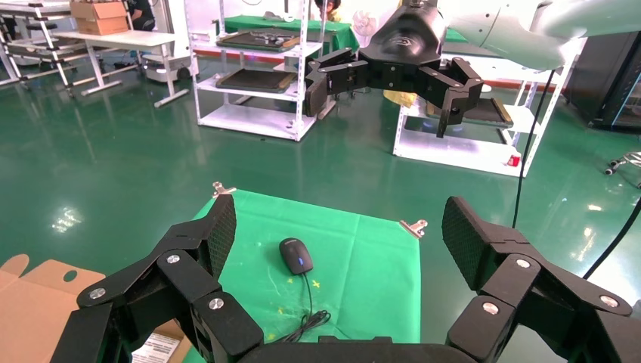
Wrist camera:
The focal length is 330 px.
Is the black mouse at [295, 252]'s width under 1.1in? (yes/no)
no
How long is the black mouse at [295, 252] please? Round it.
about 9cm
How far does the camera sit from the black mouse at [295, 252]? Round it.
about 74cm
